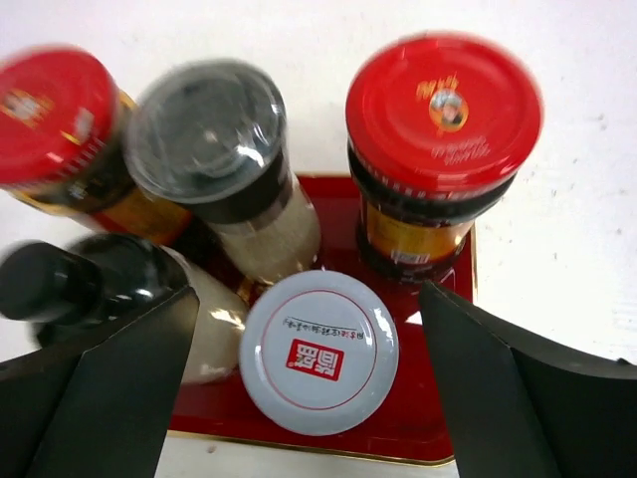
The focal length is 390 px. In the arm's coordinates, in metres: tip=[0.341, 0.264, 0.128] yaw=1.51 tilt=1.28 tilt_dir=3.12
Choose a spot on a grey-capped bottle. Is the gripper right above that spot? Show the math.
Grey-capped bottle: at (209, 129)
Spot straight below the gripper: (310, 298)
Error right in the picture ≈ -0.030 m
Error up in the picture ≈ 0.052 m
Picture right, in the arm's axes = (cos(yaw), sin(yaw)) = (cos(1.51), sin(1.51)) = (0.061, 0.998)
Picture up, in the arm's axes = (-sin(yaw), cos(yaw)) = (-0.998, 0.061)
Move = error right × picture right + error up × picture up = -0.030 × (0.061, 0.998) + 0.052 × (-0.998, 0.061) = (-0.054, -0.027) m
New position = tip + move = (0.341, 0.264) + (-0.054, -0.027) = (0.287, 0.237) m
Length of the move = √((-0.054)² + (-0.027)²) = 0.060 m
Lined up (within 0.02 m)? 0.060 ≥ 0.02, so no
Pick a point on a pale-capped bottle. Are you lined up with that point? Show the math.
Pale-capped bottle: at (319, 351)
Spot straight below the gripper: (310, 298)
Error right in the picture ≈ 0.003 m
Error up in the picture ≈ -0.020 m
Picture right, in the arm's axes = (cos(yaw), sin(yaw)) = (cos(1.51), sin(1.51)) = (0.061, 0.998)
Picture up, in the arm's axes = (-sin(yaw), cos(yaw)) = (-0.998, 0.061)
Move = error right × picture right + error up × picture up = 0.003 × (0.061, 0.998) + (-0.020) × (-0.998, 0.061) = (0.020, 0.002) m
New position = tip + move = (0.341, 0.264) + (0.020, 0.002) = (0.361, 0.266) m
Length of the move = √(0.020² + 0.002²) = 0.02010 m
Lined up (within 0.02 m)? 0.02010 ≥ 0.02, so no
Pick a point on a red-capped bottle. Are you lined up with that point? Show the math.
Red-capped bottle: at (443, 109)
Spot straight below the gripper: (310, 298)
Error right in the picture ≈ 0.052 m
Error up in the picture ≈ 0.052 m
Picture right, in the arm's axes = (cos(yaw), sin(yaw)) = (cos(1.51), sin(1.51)) = (0.061, 0.998)
Picture up, in the arm's axes = (-sin(yaw), cos(yaw)) = (-0.998, 0.061)
Move = error right × picture right + error up × picture up = 0.052 × (0.061, 0.998) + 0.052 × (-0.998, 0.061) = (-0.049, 0.055) m
New position = tip + move = (0.341, 0.264) + (-0.049, 0.055) = (0.292, 0.319) m
Length of the move = √((-0.049)² + 0.055²) = 0.074 m
Lined up (within 0.02 m)? 0.074 ≥ 0.02, so no
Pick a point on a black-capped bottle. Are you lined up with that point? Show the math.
Black-capped bottle: at (40, 280)
Spot straight below the gripper: (310, 298)
Error right in the picture ≈ -0.075 m
Error up in the picture ≈ -0.005 m, ignoring height (the point only appears above the landing spot because of the viewpoint)
Picture right, in the arm's axes = (cos(yaw), sin(yaw)) = (cos(1.51), sin(1.51)) = (0.061, 0.998)
Picture up, in the arm's axes = (-sin(yaw), cos(yaw)) = (-0.998, 0.061)
Move = error right × picture right + error up × picture up = -0.075 × (0.061, 0.998) + (-0.005) × (-0.998, 0.061) = (0.000, -0.075) m
New position = tip + move = (0.341, 0.264) + (0.000, -0.075) = (0.341, 0.189) m
Length of the move = √(0.000² + (-0.075)²) = 0.075 m
Lined up (within 0.02 m)? 0.075 ≥ 0.02, so no
